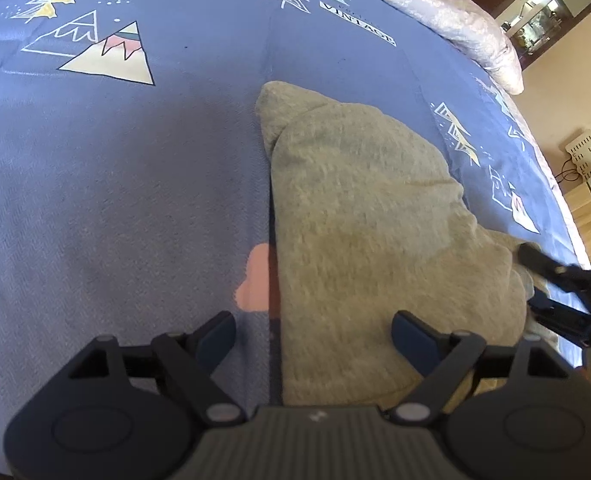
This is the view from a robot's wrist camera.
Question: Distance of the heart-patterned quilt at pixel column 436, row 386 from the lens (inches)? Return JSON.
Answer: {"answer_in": null}

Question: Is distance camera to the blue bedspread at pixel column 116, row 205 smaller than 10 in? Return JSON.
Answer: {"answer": true}

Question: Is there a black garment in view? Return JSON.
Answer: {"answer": false}

